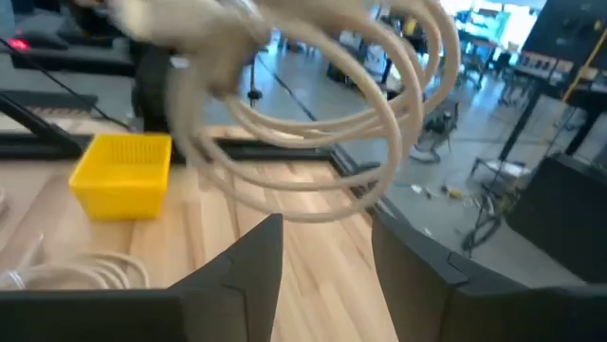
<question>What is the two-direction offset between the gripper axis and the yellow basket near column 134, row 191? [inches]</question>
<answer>Left by 9.3 in; down by 4.4 in.</answer>
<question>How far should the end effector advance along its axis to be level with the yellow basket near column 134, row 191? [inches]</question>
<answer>Approximately 11.1 in.</answer>
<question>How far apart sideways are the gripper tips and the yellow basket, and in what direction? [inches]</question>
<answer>Left by 9.3 in.</answer>
